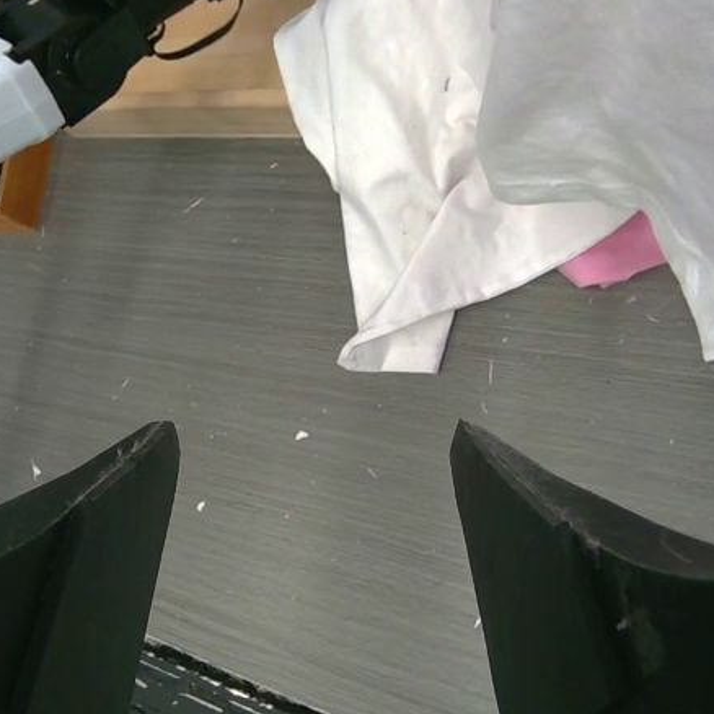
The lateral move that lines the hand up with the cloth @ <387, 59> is 1.7 inches right.
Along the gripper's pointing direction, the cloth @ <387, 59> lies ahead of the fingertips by 12.6 inches.
